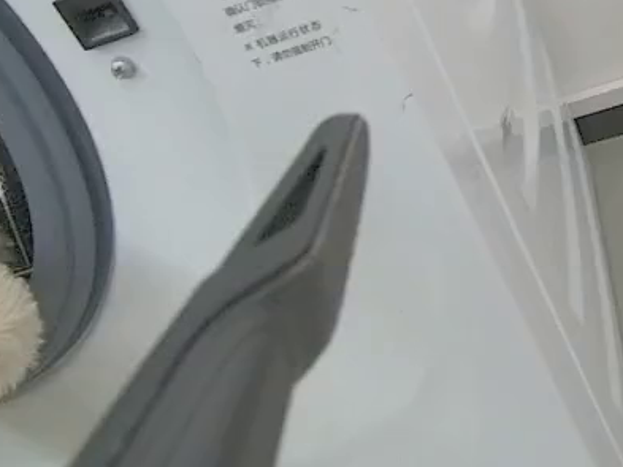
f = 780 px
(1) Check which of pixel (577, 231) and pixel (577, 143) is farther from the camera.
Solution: Pixel (577, 143)
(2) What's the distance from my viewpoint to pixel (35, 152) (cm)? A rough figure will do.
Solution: 34 cm
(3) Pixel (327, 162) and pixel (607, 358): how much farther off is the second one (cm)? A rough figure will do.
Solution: 43 cm
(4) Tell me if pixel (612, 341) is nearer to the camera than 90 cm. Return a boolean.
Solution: True
